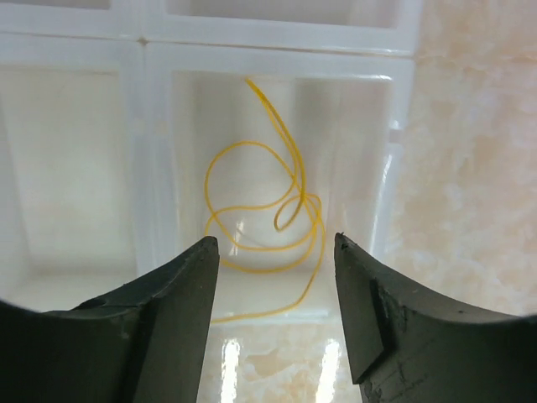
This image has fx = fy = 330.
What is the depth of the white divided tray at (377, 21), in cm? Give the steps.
True size ~ 11.9 cm
Edges: (143, 27), (419, 27)
Size in the image = 419 - 143 = 276 px
Depth = focal length * true size / size in the image = 330 * 11.9 / 276 = 14.2 cm
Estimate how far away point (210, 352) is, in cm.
28.4
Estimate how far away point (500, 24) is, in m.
0.222
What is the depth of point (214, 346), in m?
0.283
